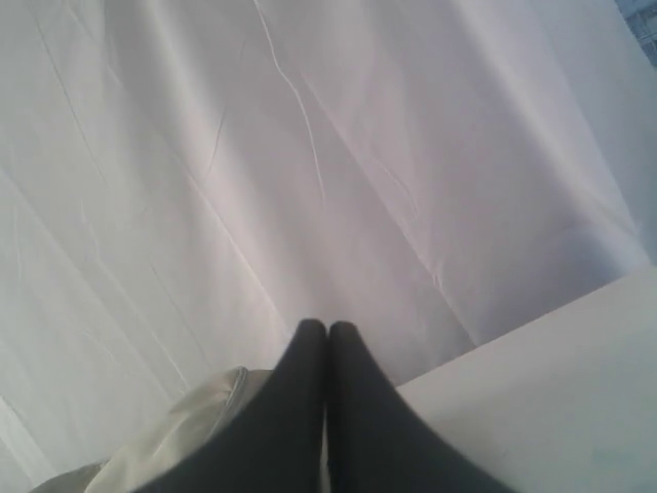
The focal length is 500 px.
### I'm aiming for the duffel bag at <196, 425>: left or right from here? Answer in JSON.
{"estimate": "left"}

### how far forward must the claw go to be level with the duffel bag at <196, 425>
I need it in centimetres. A rough figure will do. Answer in JSON.
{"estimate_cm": 23}

### vertical gripper-frame offset to the duffel bag at <196, 425>? I need it in centimetres. A rough figure will do. Answer in JSON. Use signs: + is down.
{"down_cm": 22}

